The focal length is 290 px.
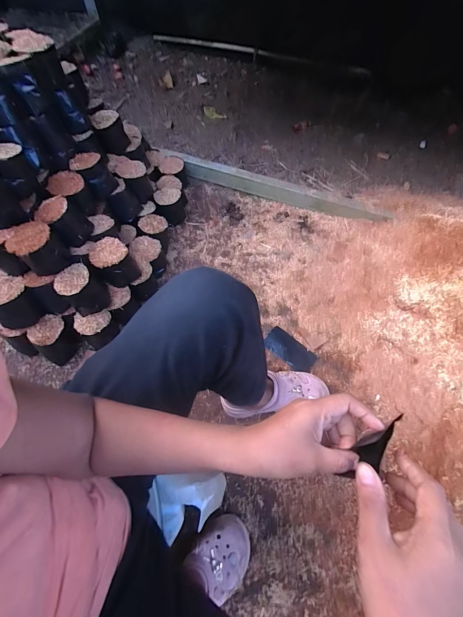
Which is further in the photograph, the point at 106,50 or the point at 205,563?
the point at 106,50

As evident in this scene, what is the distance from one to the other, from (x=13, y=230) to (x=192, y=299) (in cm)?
57.0

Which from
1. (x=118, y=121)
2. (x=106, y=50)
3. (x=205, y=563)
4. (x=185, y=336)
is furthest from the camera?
(x=106, y=50)

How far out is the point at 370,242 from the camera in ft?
3.085

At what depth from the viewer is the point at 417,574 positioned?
197 mm

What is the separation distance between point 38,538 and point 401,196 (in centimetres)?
130.7

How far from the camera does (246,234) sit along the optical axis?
1.054 meters

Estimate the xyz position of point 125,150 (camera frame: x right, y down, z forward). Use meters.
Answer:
(-0.363, -0.540, 0.980)

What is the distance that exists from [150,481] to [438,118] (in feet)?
5.827

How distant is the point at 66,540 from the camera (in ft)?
0.978

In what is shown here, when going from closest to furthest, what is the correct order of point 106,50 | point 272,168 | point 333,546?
1. point 333,546
2. point 272,168
3. point 106,50

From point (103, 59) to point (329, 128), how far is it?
1.475 metres

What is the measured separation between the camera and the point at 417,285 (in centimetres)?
74.2

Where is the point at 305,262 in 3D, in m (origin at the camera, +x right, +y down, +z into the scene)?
(0.253, -0.155, 0.978)

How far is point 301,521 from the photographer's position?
620mm

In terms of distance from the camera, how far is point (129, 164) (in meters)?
0.947

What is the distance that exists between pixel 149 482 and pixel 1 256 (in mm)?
603

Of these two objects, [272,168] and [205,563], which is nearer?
[205,563]

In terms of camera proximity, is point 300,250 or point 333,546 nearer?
point 333,546

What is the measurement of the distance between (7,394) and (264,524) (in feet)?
1.981

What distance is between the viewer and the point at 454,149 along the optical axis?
1315 mm

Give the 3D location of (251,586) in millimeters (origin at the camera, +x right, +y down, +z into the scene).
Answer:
(39, 549, 567)

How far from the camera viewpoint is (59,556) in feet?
0.930
